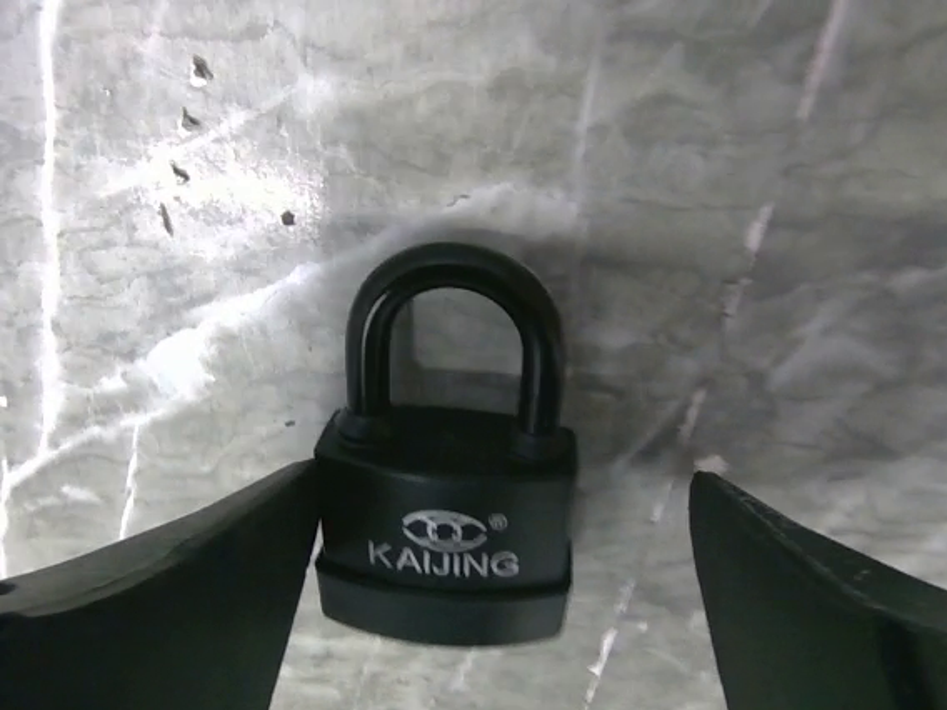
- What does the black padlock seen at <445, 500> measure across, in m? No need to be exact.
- 0.05 m.
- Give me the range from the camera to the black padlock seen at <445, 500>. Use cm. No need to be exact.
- 13 cm.
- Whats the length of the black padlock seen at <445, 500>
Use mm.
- 83 mm.
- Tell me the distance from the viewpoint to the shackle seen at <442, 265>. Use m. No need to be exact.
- 0.12 m.
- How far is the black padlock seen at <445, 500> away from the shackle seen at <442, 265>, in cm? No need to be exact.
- 4 cm.
